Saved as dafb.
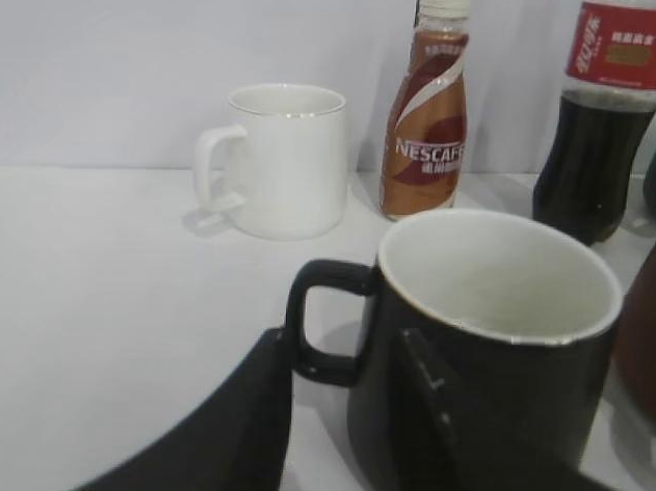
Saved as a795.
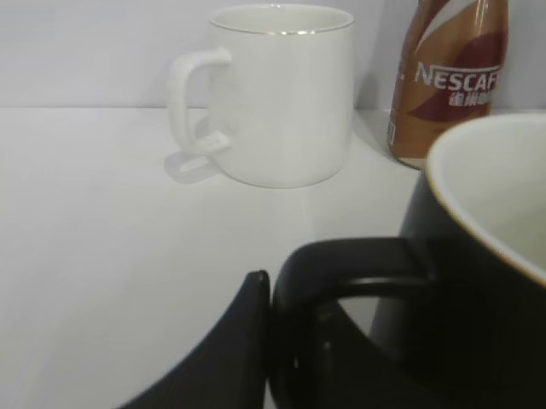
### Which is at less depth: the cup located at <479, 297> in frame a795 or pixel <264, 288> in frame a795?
The cup located at <479, 297> in frame a795 is nearer the lens.

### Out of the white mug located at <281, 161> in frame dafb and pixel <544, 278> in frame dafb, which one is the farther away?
The white mug located at <281, 161> in frame dafb lies farther out.

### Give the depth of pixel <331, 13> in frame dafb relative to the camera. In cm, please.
About 39.8 cm.

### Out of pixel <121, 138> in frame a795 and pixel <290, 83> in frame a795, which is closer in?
Pixel <290, 83> in frame a795.

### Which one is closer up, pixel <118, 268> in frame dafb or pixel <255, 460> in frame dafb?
The nearer one is pixel <255, 460> in frame dafb.

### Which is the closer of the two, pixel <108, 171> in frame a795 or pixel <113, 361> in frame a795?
Pixel <113, 361> in frame a795 is closest.

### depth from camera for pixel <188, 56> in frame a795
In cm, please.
Pixel <188, 56> in frame a795 sits about 20.9 cm away.

